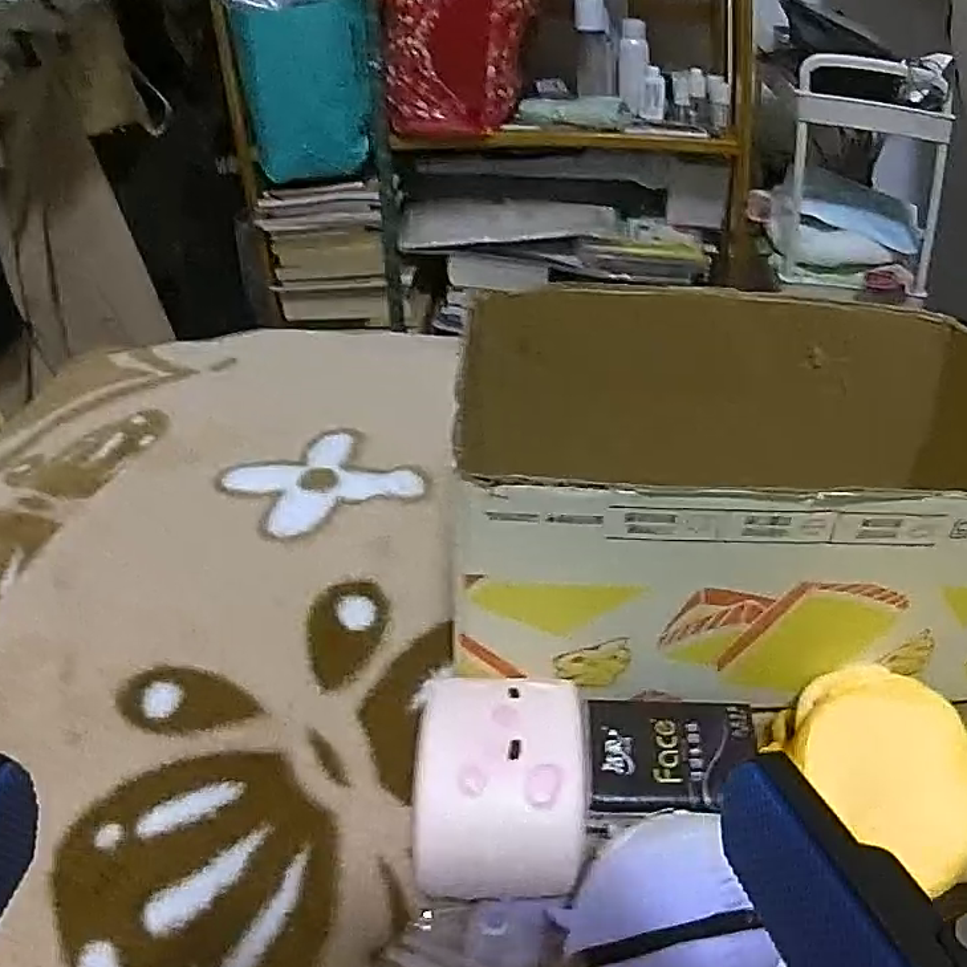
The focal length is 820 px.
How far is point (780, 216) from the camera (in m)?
0.86
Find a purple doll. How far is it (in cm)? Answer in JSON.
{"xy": [675, 966], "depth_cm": 19.6}
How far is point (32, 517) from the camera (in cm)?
46.1
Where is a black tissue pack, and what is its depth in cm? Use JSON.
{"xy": [655, 767], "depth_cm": 26.1}
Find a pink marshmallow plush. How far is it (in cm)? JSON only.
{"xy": [499, 787], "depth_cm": 23.2}
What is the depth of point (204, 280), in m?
1.21
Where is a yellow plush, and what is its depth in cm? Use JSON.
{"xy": [901, 767], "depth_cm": 22.8}
